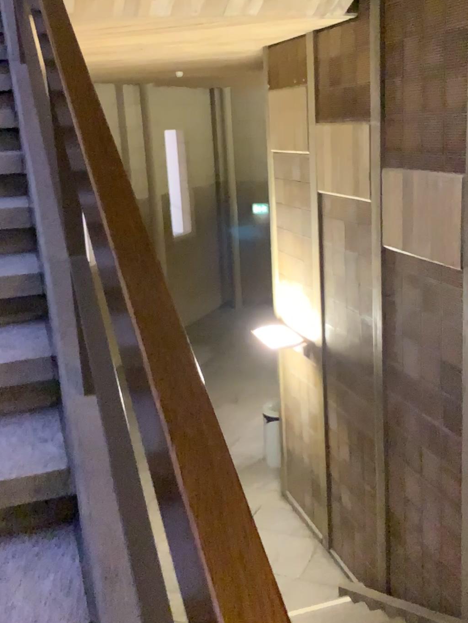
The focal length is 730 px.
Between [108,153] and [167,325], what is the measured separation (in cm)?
36

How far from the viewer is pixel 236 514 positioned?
0.53m

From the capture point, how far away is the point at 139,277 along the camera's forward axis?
765mm

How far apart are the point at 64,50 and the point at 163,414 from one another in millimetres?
847

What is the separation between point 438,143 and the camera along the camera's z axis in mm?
4508

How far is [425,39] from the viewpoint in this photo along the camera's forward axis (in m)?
4.49

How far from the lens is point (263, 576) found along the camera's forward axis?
0.50 meters

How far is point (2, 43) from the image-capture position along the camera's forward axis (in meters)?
3.39

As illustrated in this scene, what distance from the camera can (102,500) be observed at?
1337 mm

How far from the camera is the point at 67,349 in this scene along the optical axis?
1691mm

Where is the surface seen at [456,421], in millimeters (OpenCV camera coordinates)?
(1465, 725, 4822)

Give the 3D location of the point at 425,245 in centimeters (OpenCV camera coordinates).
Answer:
(127, -43, 480)

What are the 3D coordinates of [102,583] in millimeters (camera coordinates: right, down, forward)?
(-235, 483, 1339)

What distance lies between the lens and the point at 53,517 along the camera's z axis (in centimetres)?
166

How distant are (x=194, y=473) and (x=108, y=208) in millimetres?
412
